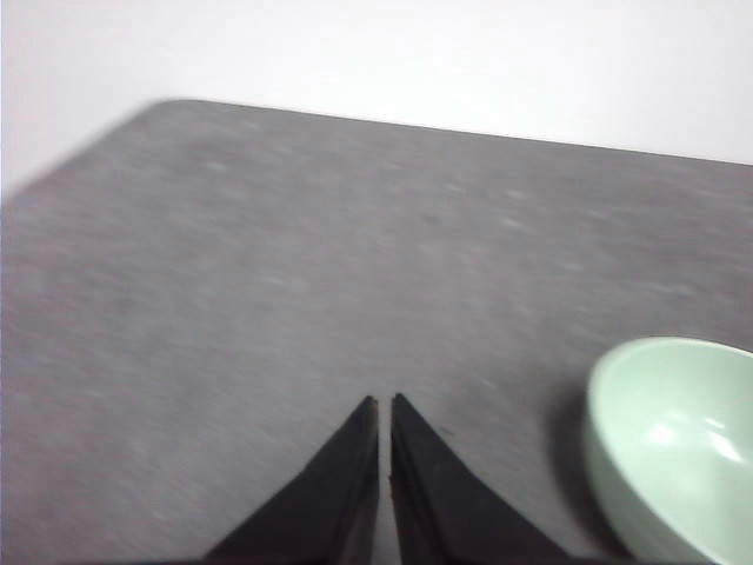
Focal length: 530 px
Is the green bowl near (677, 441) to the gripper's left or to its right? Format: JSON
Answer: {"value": "right"}
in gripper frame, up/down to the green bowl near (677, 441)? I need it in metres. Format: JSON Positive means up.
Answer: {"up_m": -0.098}
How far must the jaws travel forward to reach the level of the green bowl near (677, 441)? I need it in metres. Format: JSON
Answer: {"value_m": 0.119}
